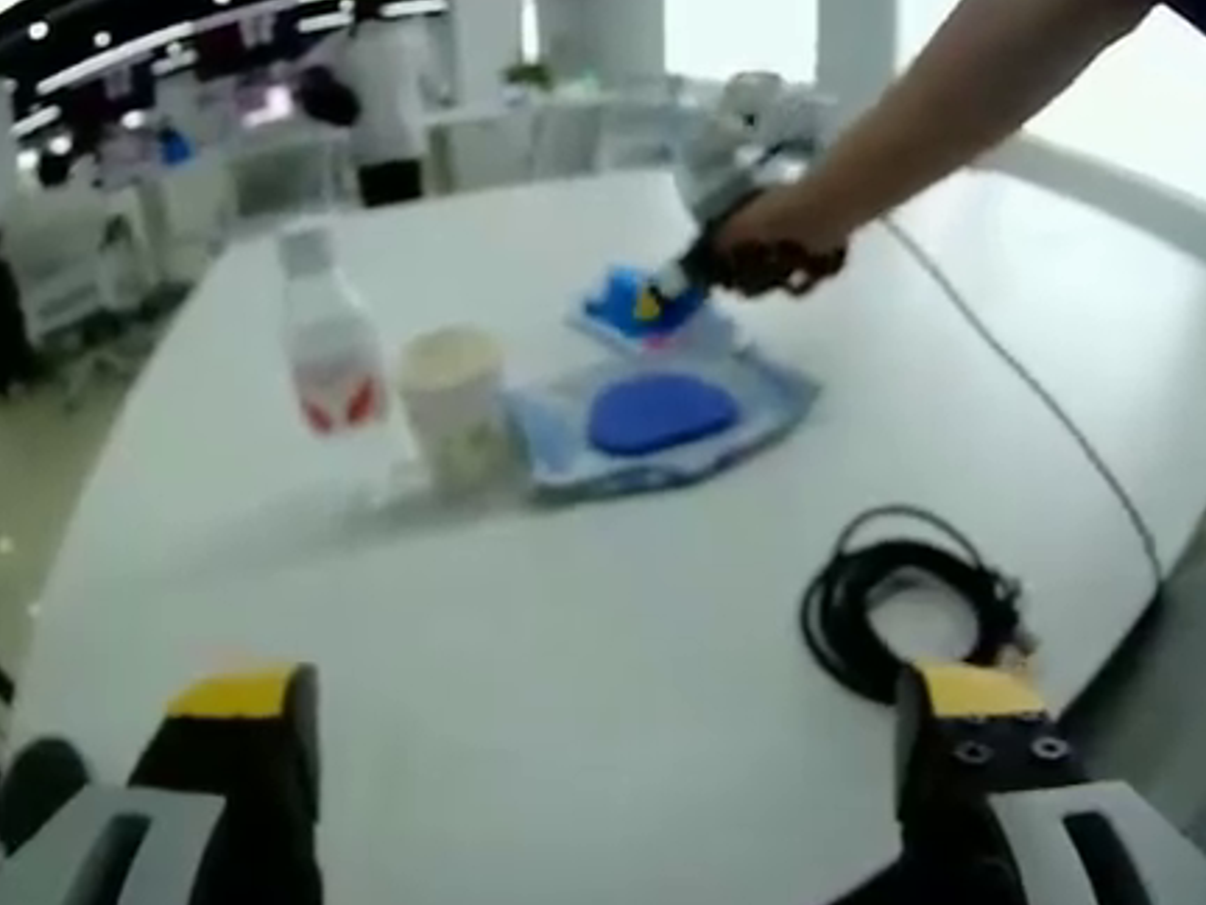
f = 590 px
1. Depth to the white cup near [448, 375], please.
It's about 32.6 cm away.
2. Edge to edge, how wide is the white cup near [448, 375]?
I'd put it at 5.6 cm.
